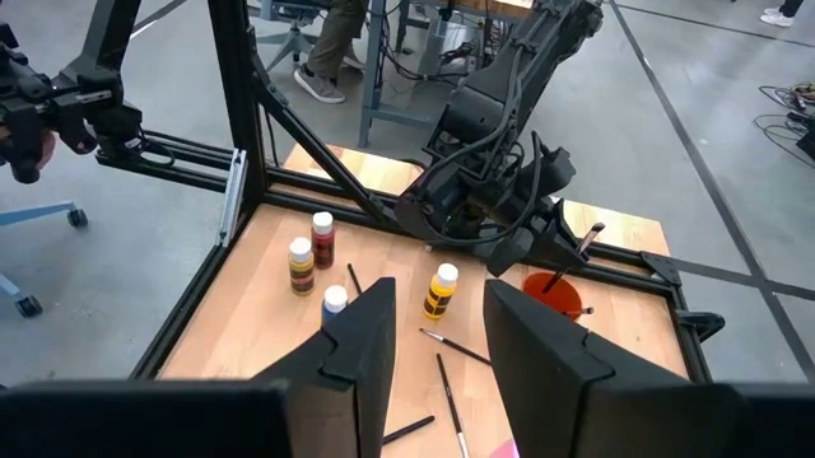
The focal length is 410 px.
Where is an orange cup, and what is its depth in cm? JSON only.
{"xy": [562, 298], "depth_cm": 56.2}
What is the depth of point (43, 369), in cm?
125.0
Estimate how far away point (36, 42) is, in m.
2.390
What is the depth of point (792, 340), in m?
1.768
